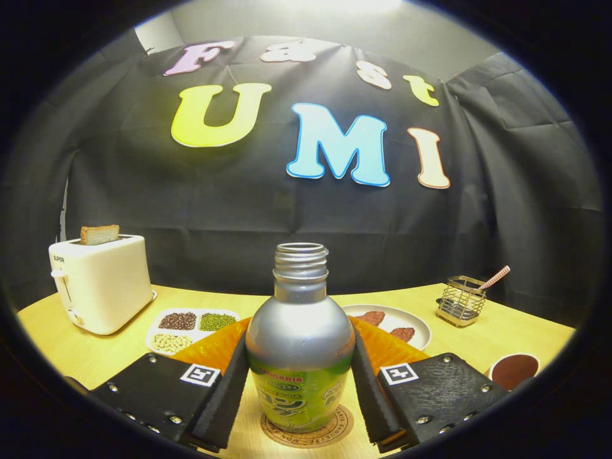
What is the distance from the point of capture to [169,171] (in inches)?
19.07

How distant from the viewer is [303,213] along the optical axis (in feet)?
1.883

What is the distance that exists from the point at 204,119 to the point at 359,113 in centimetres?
51.7

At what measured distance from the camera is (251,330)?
0.102 m

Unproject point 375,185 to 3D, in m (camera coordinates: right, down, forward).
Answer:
(0.222, -0.163, 0.629)

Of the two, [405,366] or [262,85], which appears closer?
[405,366]

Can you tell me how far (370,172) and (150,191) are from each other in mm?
672

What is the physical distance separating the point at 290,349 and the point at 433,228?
792 millimetres

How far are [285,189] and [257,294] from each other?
13.58 inches

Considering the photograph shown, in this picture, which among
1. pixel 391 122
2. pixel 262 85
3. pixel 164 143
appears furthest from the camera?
pixel 391 122

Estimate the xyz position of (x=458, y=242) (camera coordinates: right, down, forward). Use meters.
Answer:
(0.674, 0.058, 0.744)

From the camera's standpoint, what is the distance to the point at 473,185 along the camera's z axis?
0.712 meters

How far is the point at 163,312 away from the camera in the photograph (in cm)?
30.0

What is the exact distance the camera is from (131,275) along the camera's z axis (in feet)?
0.891

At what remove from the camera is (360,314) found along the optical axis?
1.199ft

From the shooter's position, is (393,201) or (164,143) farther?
(393,201)

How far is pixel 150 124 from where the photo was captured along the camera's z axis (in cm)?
45.1

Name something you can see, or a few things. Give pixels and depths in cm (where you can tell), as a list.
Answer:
- white plate (396, 322): 33.4 cm
- orange mat (212, 347): 9.1 cm
- wooden table (78, 350)
- white toaster (101, 283)
- cup (514, 370)
- silver bottle (299, 344): 8.8 cm
